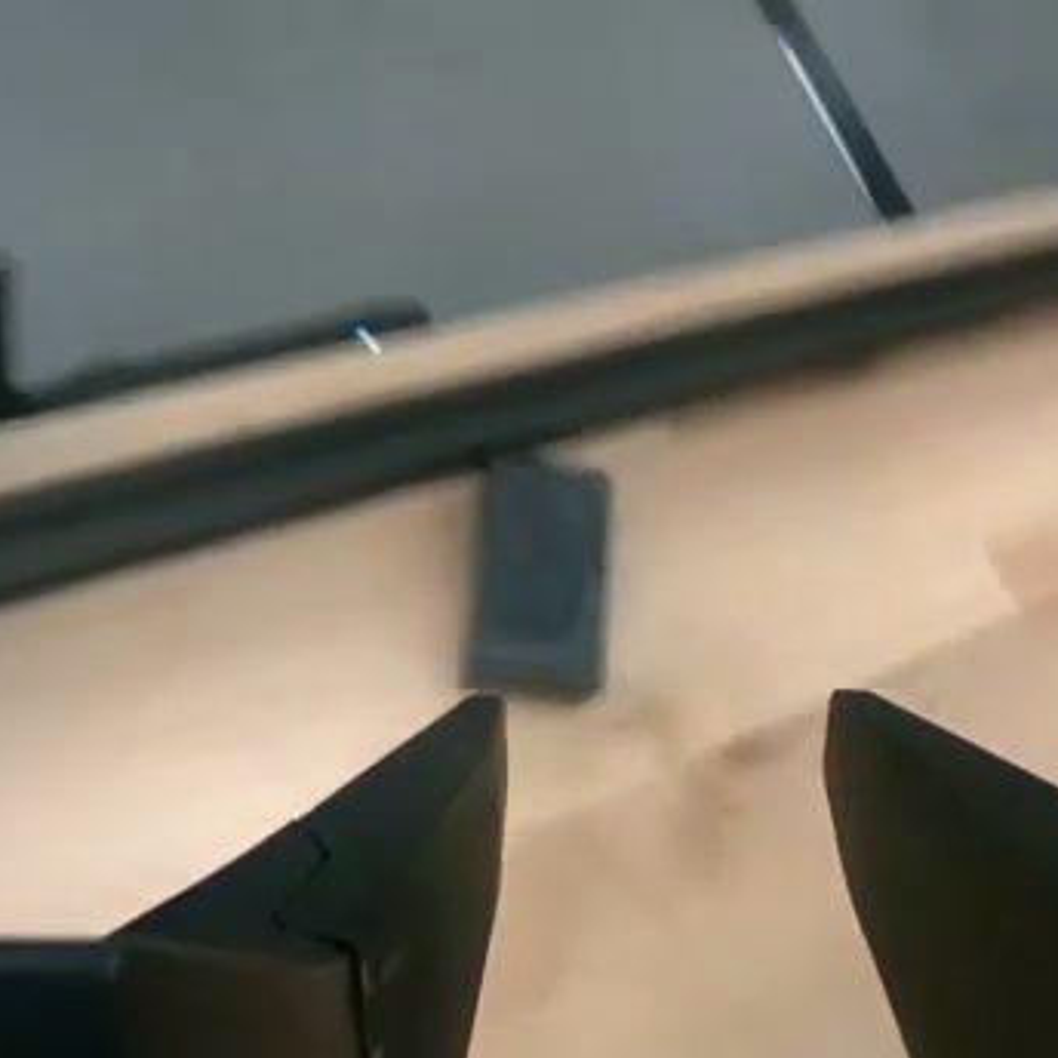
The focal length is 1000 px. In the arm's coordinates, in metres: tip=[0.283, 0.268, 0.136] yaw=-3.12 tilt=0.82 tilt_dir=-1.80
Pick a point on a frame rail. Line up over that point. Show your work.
Frame rail: at (213, 490)
Spot straight below the gripper: (476, 898)
Offset right in the image: about -0.074 m
Offset up in the image: about 0.095 m
Image right, in the arm's axes = (cos(yaw), sin(yaw)) = (cos(-3.12), sin(-3.12)) = (-1.000, -0.022)
Image up, in the arm's axes = (-sin(yaw), cos(yaw)) = (0.022, -1.000)
Move = offset right * image right + offset up * image up = -0.074 * (-1.000, -0.022) + 0.095 * (0.022, -1.000) = (0.076, -0.093) m
New position = tip + move = (0.283, 0.268) + (0.076, -0.093) = (0.359, 0.175) m
Distance to move = sqrt(0.076^2 + (-0.093)^2) = 0.120 m
Lined up to begin with (within 0.02 m)? 0.120 >= 0.02, so no
